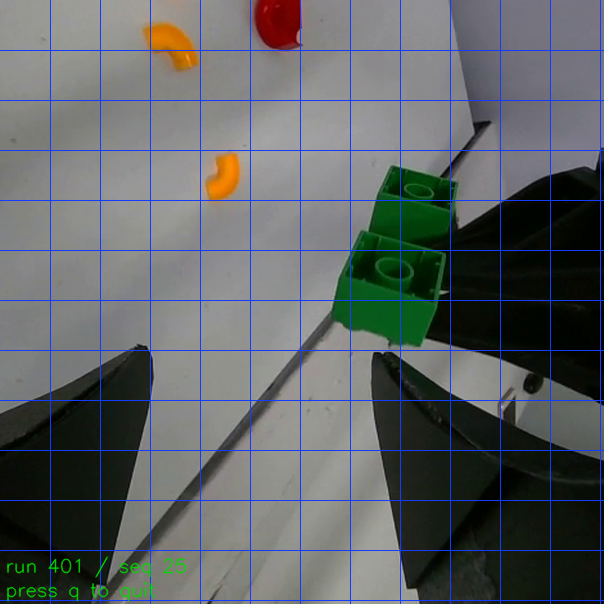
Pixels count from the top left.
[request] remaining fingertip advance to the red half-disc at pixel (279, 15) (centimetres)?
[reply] 36.5cm
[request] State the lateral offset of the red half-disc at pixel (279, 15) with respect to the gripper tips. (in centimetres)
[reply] right by 0.1cm
